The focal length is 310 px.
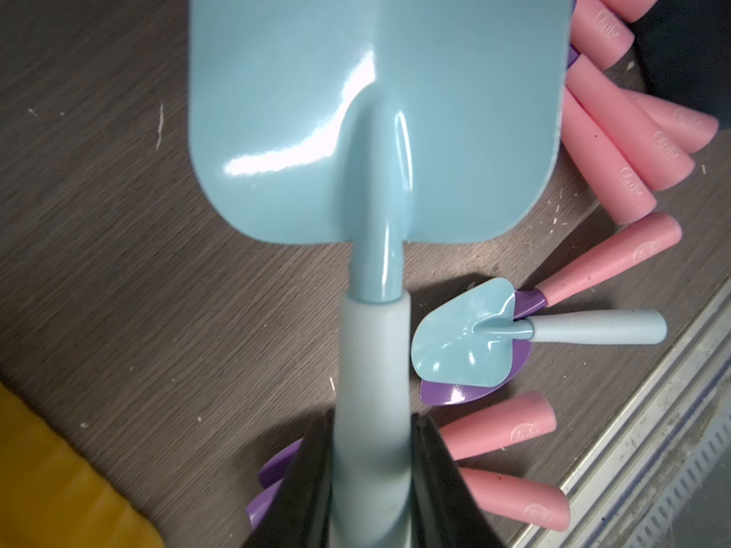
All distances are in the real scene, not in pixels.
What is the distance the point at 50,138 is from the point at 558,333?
319mm

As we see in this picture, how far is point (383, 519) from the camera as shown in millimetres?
73

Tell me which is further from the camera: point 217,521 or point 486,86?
point 217,521

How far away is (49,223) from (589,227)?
35.0cm

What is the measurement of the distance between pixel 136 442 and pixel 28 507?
0.144 ft

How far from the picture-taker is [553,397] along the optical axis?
0.251 m

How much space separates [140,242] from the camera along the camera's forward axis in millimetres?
168

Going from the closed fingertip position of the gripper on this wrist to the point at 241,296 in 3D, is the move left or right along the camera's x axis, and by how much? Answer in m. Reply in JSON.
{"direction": "left", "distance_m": 0.074}

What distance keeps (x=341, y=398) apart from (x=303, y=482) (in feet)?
0.058

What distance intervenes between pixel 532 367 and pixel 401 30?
248mm

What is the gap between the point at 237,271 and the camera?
0.593ft

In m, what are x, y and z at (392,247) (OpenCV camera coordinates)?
(0.006, -0.006, 0.069)

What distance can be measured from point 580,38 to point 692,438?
1.142 feet

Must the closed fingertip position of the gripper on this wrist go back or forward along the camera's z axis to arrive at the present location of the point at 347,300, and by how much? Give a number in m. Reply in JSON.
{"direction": "back", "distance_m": 0.024}

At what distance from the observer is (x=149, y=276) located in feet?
0.558

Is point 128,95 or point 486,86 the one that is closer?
point 486,86

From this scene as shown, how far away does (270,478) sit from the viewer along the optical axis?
0.189 m

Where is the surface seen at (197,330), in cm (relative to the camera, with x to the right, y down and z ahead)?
(-9.8, 3.1, 17.9)

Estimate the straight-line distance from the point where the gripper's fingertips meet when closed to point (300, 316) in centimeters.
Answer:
10.6

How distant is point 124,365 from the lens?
0.172 metres

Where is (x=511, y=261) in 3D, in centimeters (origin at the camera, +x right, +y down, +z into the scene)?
(10.8, -0.9, 22.7)

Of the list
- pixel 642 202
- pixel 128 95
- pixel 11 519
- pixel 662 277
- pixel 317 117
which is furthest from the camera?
pixel 662 277

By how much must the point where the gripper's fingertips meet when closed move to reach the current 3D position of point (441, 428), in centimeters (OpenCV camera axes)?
(5.3, 5.3, 11.9)

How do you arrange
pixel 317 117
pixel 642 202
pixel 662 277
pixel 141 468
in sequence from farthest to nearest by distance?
pixel 662 277 > pixel 642 202 > pixel 141 468 > pixel 317 117

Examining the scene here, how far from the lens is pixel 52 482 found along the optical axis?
14.9 cm

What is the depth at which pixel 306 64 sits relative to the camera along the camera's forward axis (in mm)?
61

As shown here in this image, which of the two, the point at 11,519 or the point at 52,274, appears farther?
the point at 52,274
